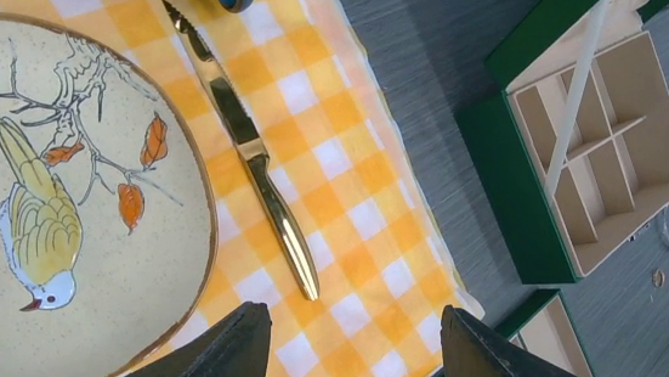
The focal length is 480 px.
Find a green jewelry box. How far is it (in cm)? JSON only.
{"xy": [621, 96], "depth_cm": 51.8}
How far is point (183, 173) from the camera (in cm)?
28.3
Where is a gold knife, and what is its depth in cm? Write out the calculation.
Position in the image: (245, 136)
Endpoints: (186, 18), (319, 292)
Apparent span = sqrt((319 - 186)**2 + (292 - 18)**2) = 305 px
True span ~ 20.0 cm
Distance = focal length * true span / apparent span = 480 * 20.0 / 305 = 31.5 cm
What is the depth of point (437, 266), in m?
0.392
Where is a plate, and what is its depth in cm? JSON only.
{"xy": [97, 228], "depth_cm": 26.8}
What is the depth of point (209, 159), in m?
0.307
